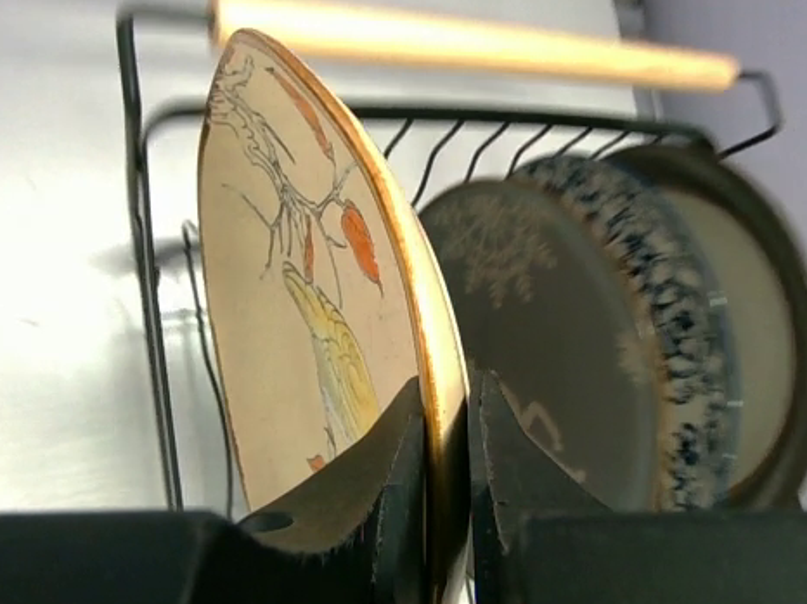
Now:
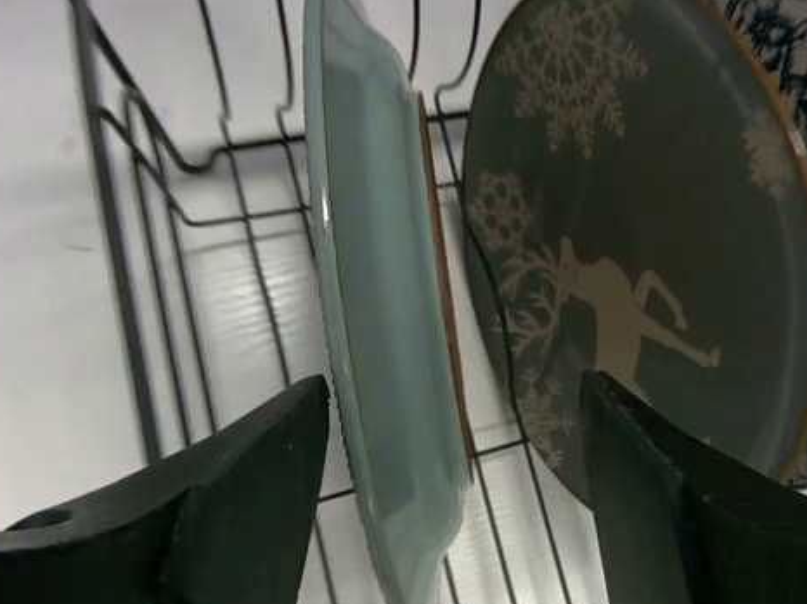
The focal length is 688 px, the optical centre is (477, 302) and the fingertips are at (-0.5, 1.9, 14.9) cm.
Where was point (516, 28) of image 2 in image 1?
[454, 198]
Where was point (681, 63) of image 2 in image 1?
[580, 272]
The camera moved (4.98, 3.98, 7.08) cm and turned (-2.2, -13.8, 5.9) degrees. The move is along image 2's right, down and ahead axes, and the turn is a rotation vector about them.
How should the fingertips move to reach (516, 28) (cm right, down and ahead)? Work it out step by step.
In image 1: (454, 198)
Lens distortion: small
With the camera's turn undone = (454, 198) rotated by (2.2, 13.8, -5.9) degrees = (610, 163)
Shift in y = 163 − 28 = 135 px
Pixels from centre = 163 − 302 = -139 px
Depth = (focal length × move down − pixels from centre × move ahead) / shift = (688 × 3.98 − (-139) × 7.08) / 135 = (2738.24 − (-984.12)) / 135 = 3722.36 / 135 = 27.6 cm
Right of the camera = (x − centre x) × depth / focal length = (516 − 477) × 27.6 / 688 = 1.6 cm
Down from the camera = (y − centre y) × depth / focal length = (28 − 302) × 27.6 / 688 = -11.0 cm
From the fingertips = (right, down, depth) − fingertips = (1.6, -11.0, 27.6) − (-0.5, 1.9, 14.9) = (2.1, -12.9, 12.7) cm
Between the fingers? no
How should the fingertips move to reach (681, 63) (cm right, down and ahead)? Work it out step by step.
In image 1: (580, 272)
Lens distortion: small
With the camera's turn undone = (580, 272) rotated by (2.2, 13.8, -5.9) degrees = (754, 222)
Shift in y = 222 − 63 = 159 px
Pixels from centre = 222 − 302 = -80 px
Depth = (focal length × move down − pixels from centre × move ahead) / shift = (688 × 3.98 − (-80) × 7.08) / 159 = (2738.24 − (-566.4)) / 159 = 3304.64 / 159 = 20.8 cm
Right of the camera = (x − centre x) × depth / focal length = (681 − 477) × 20.8 / 688 = 6.2 cm
Down from the camera = (y − centre y) × depth / focal length = (63 − 302) × 20.8 / 688 = -7.2 cm
From the fingertips = (right, down, depth) − fingertips = (6.2, -7.2, 20.8) − (-0.5, 1.9, 14.9) = (6.7, -9.1, 5.9) cm
Between the fingers? no
